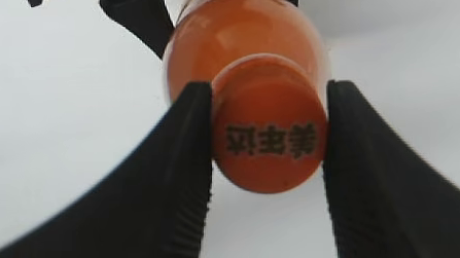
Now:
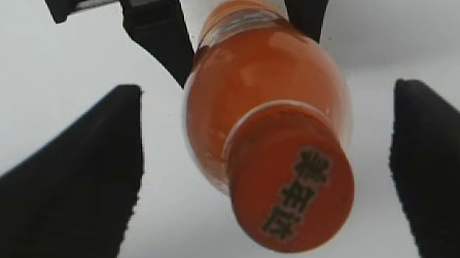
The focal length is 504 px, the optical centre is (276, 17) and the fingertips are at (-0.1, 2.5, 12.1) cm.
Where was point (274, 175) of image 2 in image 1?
[249, 119]
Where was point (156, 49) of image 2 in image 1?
[136, 27]
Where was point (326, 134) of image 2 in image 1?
[299, 80]
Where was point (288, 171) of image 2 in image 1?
[263, 114]
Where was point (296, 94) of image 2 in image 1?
[271, 48]
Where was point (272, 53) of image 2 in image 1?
[246, 15]
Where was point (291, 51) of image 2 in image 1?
[266, 12]
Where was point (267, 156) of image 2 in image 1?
[241, 103]
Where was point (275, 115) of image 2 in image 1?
[250, 67]
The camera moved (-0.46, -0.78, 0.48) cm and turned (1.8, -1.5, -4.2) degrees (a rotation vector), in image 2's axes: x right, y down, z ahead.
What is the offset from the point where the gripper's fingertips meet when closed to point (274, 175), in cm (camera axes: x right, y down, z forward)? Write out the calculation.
Match in image 1: (249, 119)
Lens distortion: small
Without the rotation = (249, 119) rotated by (-1.8, 1.5, 4.2) degrees = (254, 134)
Disparity in y = 134 - 175 = -41 px
Pixels from centre = 134 - 17 = 117 px
Depth = (focal length × move down - pixels from centre × move ahead) / disparity = (504 × (-0.78) - 117 × 0.48) / (-41) = (-393.12 - 56.16) / (-41) = -449.28 / (-41) = 11.0 cm
Right of the camera = (x - centre x) × depth / focal length = (274 - 276) × 11.0 / 504 = 0.0 cm
Down from the camera = (y - centre y) × depth / focal length = (175 - 17) × 11.0 / 504 = 3.4 cm
Offset = (right, down, depth) - fingertips = (0.0, 3.4, 11.0) - (-0.1, 2.5, 12.1) = (0.1, 0.9, -1.1) cm
Between the fingers? yes
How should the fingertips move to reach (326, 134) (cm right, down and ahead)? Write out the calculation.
Match in image 1: (299, 80)
Lens distortion: small
Without the rotation = (299, 80) rotated by (-1.8, 1.5, 4.2) degrees = (307, 98)
Disparity in y = 98 - 134 = -36 px
Pixels from centre = 98 - 17 = 81 px
Depth = (focal length × move down - pixels from centre × move ahead) / disparity = (504 × (-0.78) - 81 × 0.48) / (-36) = (-393.12 - 38.88) / (-36) = -432 / (-36) = 12.0 cm
Right of the camera = (x - centre x) × depth / focal length = (326 - 276) × 12.0 / 504 = 1.2 cm
Down from the camera = (y - centre y) × depth / focal length = (134 - 17) × 12.0 / 504 = 2.8 cm
Offset = (right, down, depth) - fingertips = (1.2, 2.8, 12.0) - (-0.1, 2.5, 12.1) = (1.3, 0.3, -0.1) cm
Between the fingers? yes
